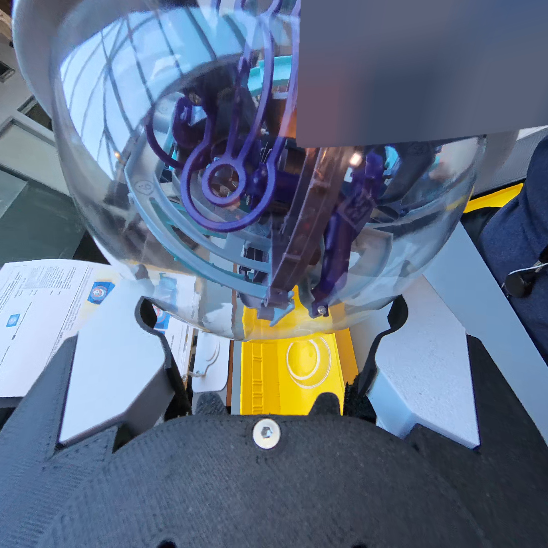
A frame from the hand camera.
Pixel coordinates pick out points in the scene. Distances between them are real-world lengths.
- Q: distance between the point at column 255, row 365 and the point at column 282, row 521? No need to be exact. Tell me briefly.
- They're about 47 cm apart.
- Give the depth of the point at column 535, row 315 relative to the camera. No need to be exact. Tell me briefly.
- I'd estimate 29 cm.
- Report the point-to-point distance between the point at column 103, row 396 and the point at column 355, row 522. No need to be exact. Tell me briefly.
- approx 6 cm
